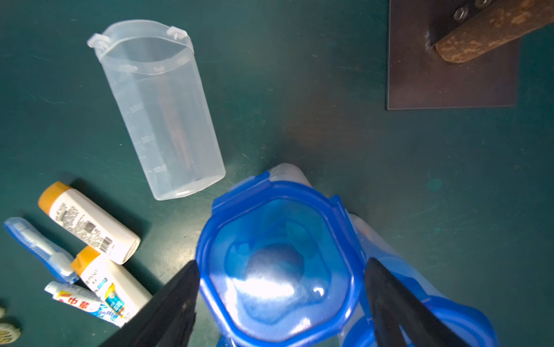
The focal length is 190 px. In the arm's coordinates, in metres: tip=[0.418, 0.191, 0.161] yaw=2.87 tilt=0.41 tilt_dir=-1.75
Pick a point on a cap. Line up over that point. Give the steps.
Cap: at (50, 194)
Spot straight below the gripper: (283, 198)
Gap right in the image ~ -0.276 m
Gap up in the image ~ 0.006 m
Image right, in the arm's axes = (cos(yaw), sin(yaw)) = (cos(2.87), sin(2.87)) = (-0.963, 0.268)
Image up, in the arm's axes = (-sin(yaw), cos(yaw)) = (-0.268, -0.963)
Move = gap right * image right + gap up * image up = -0.276 * (-0.963, 0.268) + 0.006 * (-0.268, -0.963) = (0.264, -0.080) m
Target = tip + move = (0.418, 0.191) + (0.264, -0.080) = (0.682, 0.111) m
Length of the move = sqrt(0.264**2 + (-0.080)**2) = 0.276 m
Already lined up (within 0.02 m)? 0.276 >= 0.02, so no
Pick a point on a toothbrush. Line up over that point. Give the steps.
Toothbrush: at (54, 257)
Spot straight below the gripper: (283, 198)
Gap right in the image ~ -0.293 m
Gap up in the image ~ -0.072 m
Image right, in the arm's axes = (cos(yaw), sin(yaw)) = (cos(2.87), sin(2.87)) = (-0.963, 0.268)
Image up, in the arm's axes = (-sin(yaw), cos(yaw)) = (-0.268, -0.963)
Move = gap right * image right + gap up * image up = -0.293 * (-0.963, 0.268) + (-0.072) * (-0.268, -0.963) = (0.301, -0.009) m
Target = tip + move = (0.418, 0.191) + (0.301, -0.009) = (0.719, 0.182) m
Length of the move = sqrt(0.301**2 + (-0.009)**2) = 0.301 m
Already lined up (within 0.02 m)? 0.301 >= 0.02, so no
